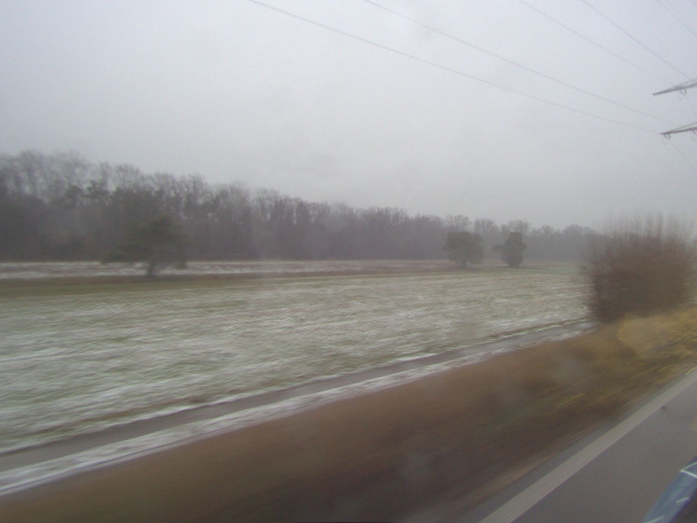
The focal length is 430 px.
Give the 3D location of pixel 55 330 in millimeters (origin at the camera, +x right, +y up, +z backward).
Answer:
(-15930, -3578, -23463)

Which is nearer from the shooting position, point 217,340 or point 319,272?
point 217,340

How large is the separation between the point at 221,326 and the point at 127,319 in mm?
6553

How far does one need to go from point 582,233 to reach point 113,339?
70.0ft

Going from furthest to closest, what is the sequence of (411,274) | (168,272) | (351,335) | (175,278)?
(411,274)
(168,272)
(175,278)
(351,335)

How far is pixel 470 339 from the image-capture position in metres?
21.5

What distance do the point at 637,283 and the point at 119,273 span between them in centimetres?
6428

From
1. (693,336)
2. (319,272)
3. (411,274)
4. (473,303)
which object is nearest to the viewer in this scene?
(693,336)

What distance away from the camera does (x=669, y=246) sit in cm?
1570

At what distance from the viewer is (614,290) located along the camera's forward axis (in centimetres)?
1481

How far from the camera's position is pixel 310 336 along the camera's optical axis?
73.6 ft

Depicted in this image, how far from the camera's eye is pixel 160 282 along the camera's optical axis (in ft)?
168

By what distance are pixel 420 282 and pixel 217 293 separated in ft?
96.0

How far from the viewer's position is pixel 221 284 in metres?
50.5

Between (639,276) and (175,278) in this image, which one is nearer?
(639,276)

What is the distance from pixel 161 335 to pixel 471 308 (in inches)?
886

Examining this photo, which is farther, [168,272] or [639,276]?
[168,272]

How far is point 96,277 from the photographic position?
52971 mm

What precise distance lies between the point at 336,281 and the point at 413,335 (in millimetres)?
37312

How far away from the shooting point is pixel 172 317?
2819 centimetres

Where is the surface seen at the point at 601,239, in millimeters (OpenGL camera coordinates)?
(8482, 692, -14502)

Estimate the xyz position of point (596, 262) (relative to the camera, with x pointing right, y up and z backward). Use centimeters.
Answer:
(860, -2, -1504)

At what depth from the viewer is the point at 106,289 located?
42.8m
